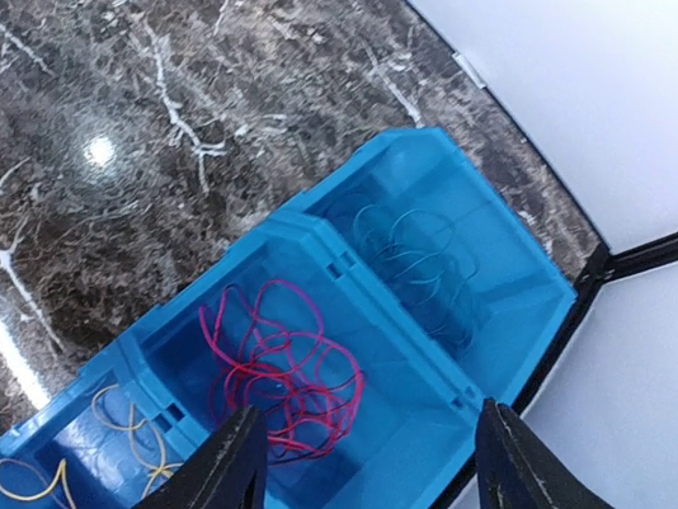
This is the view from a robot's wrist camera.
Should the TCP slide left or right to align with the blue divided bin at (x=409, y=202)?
right

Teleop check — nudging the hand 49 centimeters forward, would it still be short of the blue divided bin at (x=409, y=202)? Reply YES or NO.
NO

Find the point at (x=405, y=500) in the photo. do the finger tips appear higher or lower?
higher

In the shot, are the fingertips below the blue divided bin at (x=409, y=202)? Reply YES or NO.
YES

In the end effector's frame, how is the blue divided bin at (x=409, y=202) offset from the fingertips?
3.7 centimeters to the right, 9.7 centimeters down, 33.3 centimeters forward

